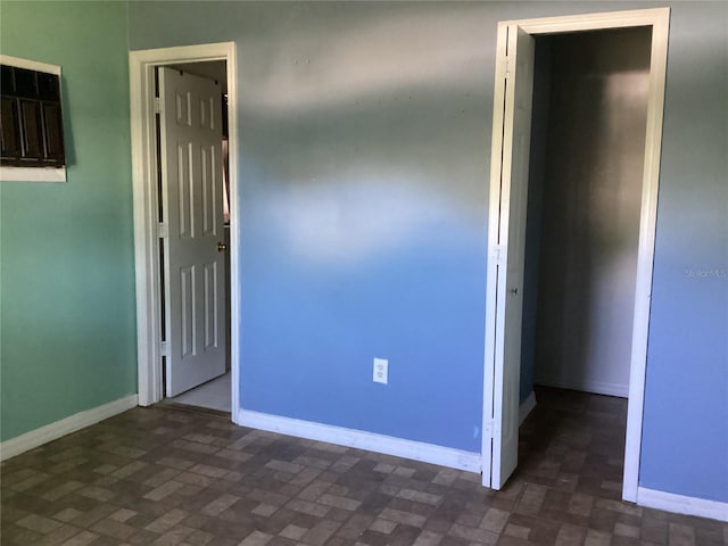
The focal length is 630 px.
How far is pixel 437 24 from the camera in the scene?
287cm

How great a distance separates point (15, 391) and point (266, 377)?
4.07ft

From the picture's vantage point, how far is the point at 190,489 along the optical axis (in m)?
2.81

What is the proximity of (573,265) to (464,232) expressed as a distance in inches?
65.6

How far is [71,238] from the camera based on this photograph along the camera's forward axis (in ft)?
10.9

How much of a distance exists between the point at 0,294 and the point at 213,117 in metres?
1.81

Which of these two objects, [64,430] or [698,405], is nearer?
[698,405]

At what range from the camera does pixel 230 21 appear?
3.30 m

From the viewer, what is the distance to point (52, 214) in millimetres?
3203

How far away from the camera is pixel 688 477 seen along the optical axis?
2625 mm

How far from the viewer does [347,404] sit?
3289mm

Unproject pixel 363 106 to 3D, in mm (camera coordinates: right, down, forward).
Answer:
(-3, -816, 3070)

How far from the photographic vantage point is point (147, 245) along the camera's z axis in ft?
12.2

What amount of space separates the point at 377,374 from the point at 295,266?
713 millimetres

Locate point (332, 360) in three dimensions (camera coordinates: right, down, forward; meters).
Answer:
(-0.16, 0.46, 3.30)

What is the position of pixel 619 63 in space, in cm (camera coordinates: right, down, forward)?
(163, -134, 401)

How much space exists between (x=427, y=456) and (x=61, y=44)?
278 centimetres

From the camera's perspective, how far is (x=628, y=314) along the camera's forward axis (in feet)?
13.5

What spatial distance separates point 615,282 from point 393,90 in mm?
2127

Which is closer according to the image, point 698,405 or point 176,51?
point 698,405

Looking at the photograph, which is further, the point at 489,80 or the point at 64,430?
the point at 64,430
